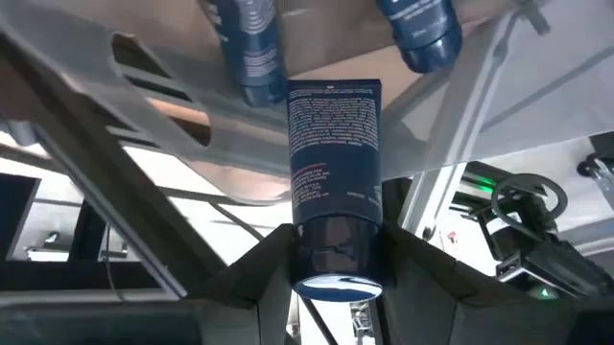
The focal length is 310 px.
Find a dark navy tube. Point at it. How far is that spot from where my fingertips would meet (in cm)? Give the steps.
Where the fingertips would meet: at (337, 230), depth ~ 11.0 cm
Dark navy tube: at (333, 105), depth ~ 10.9 cm
Forward = object depth - fingertip depth = 10.9 - 11.0 = -0.1 cm
Right of the fingertips ~ -0.2 cm
Down from the fingertips ~ -4.3 cm
Total distance = sqrt(forward**2 + right**2 + down**2) = sqrt((-0.1)**2 + (-0.2)**2 + (-4.3)**2) = 4.3 cm
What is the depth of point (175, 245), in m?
0.125
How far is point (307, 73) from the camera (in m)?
0.184
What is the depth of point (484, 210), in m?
0.376
